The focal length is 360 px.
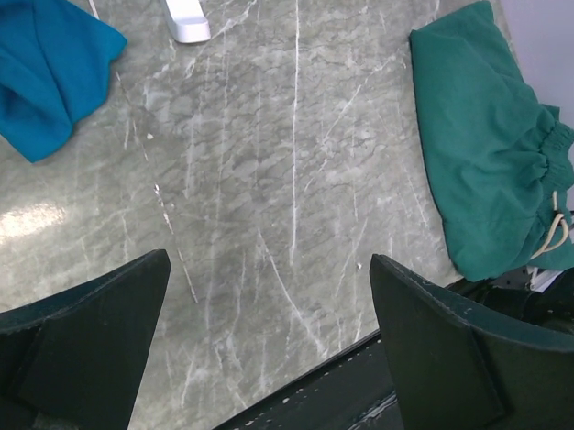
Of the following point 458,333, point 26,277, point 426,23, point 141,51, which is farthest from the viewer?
point 426,23

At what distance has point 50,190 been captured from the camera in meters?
0.268

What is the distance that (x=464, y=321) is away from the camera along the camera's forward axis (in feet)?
0.260

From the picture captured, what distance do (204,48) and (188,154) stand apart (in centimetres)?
10.5

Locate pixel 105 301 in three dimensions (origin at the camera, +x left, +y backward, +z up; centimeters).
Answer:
(5.0, -9.7, -2.4)

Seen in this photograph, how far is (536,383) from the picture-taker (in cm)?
5.3

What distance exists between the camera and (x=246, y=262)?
33.2 cm

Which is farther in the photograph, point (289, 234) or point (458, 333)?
point (289, 234)

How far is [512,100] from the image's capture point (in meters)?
0.497

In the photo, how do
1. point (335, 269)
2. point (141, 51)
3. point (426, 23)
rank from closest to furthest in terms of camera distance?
point (141, 51) < point (335, 269) < point (426, 23)

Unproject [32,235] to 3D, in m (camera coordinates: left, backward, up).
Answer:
(0.188, -0.260, -0.015)

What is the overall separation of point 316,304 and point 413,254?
0.476ft

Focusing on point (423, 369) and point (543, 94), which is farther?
point (543, 94)

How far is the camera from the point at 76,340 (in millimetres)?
84

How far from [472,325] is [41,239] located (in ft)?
0.950

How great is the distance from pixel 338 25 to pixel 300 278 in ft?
0.955

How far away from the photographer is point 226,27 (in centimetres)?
34.9

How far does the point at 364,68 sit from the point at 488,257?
10.88 inches

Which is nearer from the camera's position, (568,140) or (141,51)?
(141,51)

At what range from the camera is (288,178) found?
362mm

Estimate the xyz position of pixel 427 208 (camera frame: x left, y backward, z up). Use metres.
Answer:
(-0.175, -0.446, 0.008)

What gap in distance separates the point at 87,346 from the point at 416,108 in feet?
1.493

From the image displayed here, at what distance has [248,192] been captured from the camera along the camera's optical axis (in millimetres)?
341
